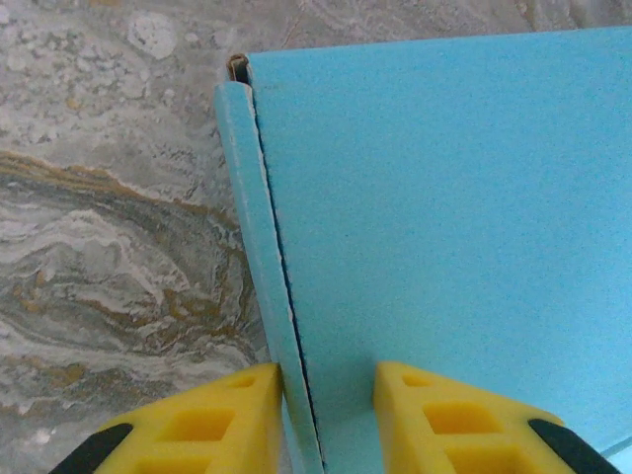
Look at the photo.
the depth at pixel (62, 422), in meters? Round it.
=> It's about 0.10 m away.
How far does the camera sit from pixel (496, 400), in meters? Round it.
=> Close to 0.07 m.
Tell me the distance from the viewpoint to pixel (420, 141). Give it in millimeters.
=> I'd say 95 mm.
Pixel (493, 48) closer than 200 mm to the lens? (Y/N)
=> Y.
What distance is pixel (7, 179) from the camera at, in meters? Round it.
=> Estimated at 0.08 m.
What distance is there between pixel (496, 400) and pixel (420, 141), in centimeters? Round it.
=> That's roughly 6 cm.
